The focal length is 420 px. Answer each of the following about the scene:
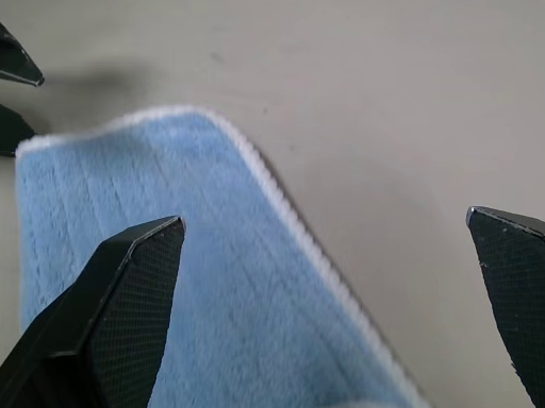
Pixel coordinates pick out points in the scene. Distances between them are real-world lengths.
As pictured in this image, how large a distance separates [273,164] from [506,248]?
165mm

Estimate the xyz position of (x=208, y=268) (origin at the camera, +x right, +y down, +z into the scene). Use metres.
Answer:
(-0.027, 0.027, 0.177)

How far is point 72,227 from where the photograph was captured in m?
0.198

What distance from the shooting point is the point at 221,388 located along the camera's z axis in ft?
0.461

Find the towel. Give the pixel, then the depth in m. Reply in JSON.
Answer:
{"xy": [199, 298], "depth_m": 0.167}

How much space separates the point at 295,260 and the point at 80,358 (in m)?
0.125

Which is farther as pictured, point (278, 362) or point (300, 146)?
point (300, 146)

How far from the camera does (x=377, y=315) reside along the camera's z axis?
0.540 ft

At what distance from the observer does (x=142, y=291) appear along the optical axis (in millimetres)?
76

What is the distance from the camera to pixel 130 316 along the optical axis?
2.79 inches

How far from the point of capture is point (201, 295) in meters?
0.167

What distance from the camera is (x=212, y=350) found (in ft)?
0.494

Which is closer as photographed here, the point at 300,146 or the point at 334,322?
the point at 334,322

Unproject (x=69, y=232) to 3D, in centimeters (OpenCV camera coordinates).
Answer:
(-9.3, 1.3, 19.6)

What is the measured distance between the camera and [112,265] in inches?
2.81

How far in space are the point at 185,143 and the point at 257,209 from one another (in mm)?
68

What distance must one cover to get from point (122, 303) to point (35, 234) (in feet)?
0.507

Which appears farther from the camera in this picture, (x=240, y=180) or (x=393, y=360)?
(x=240, y=180)
